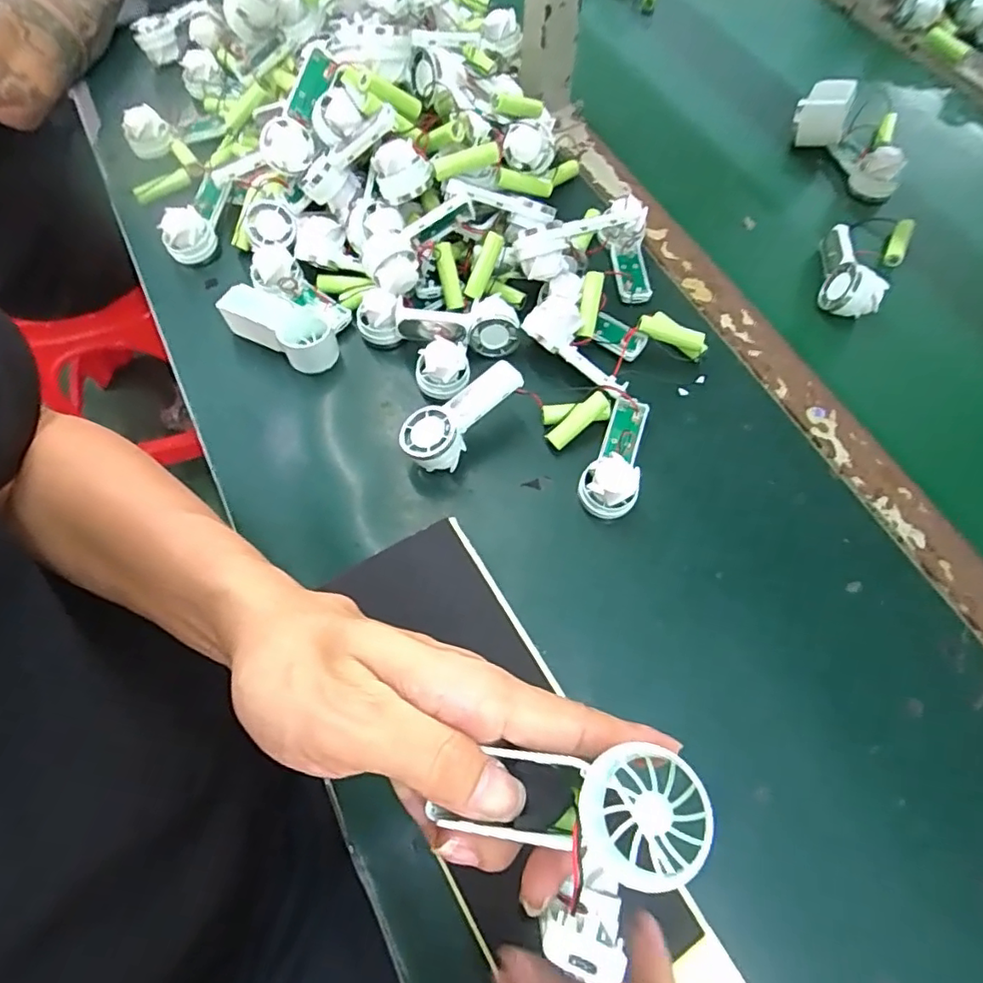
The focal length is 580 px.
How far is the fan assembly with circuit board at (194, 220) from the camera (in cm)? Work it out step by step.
Opposite edges: (206, 174), (186, 266)
Actual size ~ 8.2 cm
Size in pixels = sqrt((206 - 186)**2 + (266 - 174)**2) = 94 px
Distance = focal length * actual size / size in pixels = 580 * 8.2 / 94 = 50.6 cm
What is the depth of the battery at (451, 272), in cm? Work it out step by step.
Opposite edges: (441, 242), (456, 311)
Actual size ~ 5.5 cm
Size in pixels = sqrt((456 - 441)**2 + (311 - 242)**2) = 71 px
Distance = focal length * actual size / size in pixels = 580 * 5.5 / 71 = 44.9 cm
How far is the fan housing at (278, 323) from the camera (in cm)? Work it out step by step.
Opposite edges: (225, 292), (339, 358)
Actual size ~ 10.3 cm
Size in pixels = sqrt((339 - 225)**2 + (358 - 292)**2) = 132 px
Distance = focal length * actual size / size in pixels = 580 * 10.3 / 132 = 45.3 cm
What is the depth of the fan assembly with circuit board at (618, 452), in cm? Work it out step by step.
Opposite edges: (640, 402), (598, 519)
Actual size ~ 8.7 cm
Size in pixels = sqrt((640 - 598)**2 + (519 - 402)**2) = 124 px
Distance = focal length * actual size / size in pixels = 580 * 8.7 / 124 = 40.7 cm
